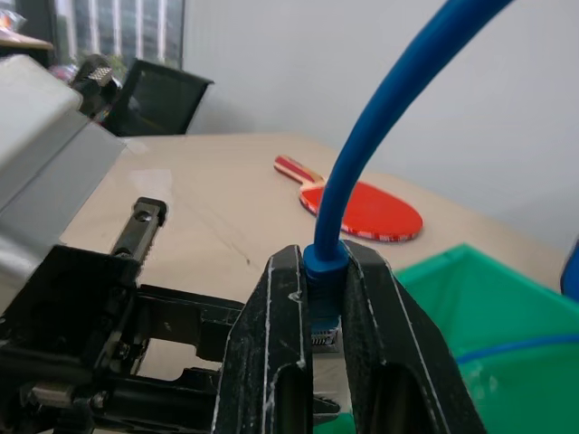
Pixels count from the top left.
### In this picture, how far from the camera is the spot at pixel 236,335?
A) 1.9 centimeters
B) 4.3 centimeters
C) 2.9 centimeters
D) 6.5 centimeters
D)

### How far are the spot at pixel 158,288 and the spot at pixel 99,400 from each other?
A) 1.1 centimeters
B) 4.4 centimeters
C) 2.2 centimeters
B)

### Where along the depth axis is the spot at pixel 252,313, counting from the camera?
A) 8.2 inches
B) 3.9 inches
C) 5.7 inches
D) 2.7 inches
D)

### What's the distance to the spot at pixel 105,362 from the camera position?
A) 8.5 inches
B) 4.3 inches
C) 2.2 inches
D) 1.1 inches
B)

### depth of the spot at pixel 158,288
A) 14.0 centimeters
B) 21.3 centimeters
A)

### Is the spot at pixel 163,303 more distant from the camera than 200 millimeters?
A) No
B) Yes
A)

